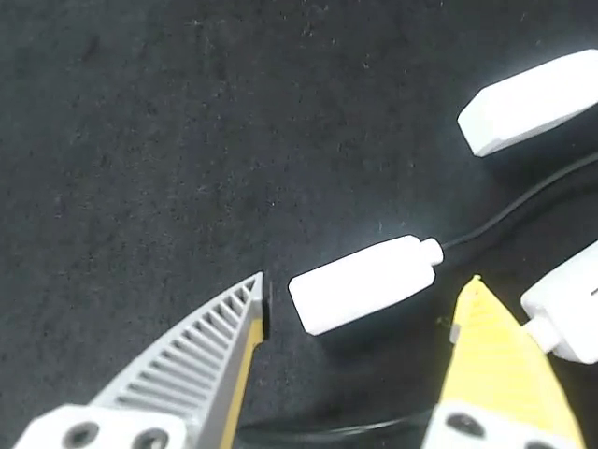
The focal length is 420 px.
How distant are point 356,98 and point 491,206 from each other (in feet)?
0.24

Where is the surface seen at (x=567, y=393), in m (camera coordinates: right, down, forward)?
(0.104, 0.065, 0.158)

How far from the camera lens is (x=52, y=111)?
0.20m

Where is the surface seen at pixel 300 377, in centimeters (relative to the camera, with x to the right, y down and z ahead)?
(0.5, 6.1, 16.5)

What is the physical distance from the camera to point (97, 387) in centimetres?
17.1

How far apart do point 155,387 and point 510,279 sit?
0.459ft

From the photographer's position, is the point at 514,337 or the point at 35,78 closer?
the point at 514,337

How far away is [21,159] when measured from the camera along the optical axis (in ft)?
0.64

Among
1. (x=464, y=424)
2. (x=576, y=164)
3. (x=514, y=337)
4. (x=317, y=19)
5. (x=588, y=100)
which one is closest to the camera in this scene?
(x=464, y=424)

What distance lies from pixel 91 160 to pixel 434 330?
0.534 feet

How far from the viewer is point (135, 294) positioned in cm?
17.7

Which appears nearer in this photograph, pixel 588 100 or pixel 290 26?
pixel 588 100

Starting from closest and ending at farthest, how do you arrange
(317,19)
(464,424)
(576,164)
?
(464,424), (576,164), (317,19)

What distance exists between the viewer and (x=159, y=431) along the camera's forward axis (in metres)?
0.07

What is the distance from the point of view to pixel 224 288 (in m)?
0.17

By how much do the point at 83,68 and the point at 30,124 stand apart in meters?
0.04

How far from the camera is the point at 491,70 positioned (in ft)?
0.61

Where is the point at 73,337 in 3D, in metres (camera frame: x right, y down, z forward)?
(-0.088, 0.048, 0.176)

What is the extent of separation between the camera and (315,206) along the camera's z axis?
179 millimetres

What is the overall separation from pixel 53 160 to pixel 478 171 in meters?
0.19

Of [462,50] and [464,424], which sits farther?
[462,50]

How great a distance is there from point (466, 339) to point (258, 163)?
113 millimetres

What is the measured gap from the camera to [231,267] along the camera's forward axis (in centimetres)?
17.6
